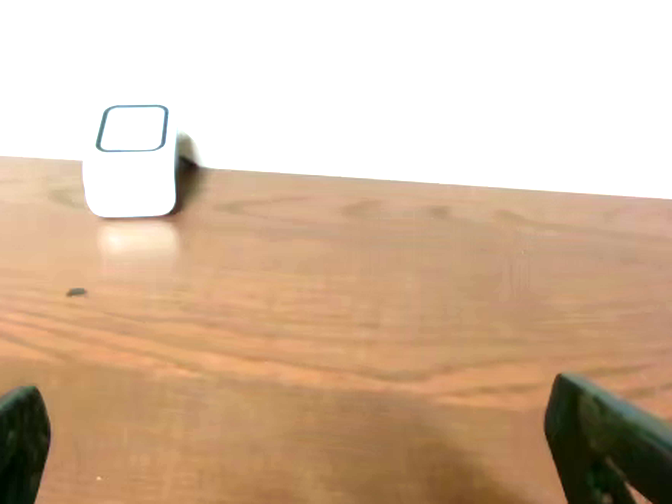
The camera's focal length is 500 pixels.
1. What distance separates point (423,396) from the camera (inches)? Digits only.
13
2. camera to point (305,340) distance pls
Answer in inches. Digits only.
14
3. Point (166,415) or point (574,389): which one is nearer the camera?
point (574,389)
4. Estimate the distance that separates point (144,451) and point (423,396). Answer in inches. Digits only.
7
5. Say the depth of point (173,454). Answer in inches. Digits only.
11
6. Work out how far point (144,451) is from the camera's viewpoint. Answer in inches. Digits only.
11
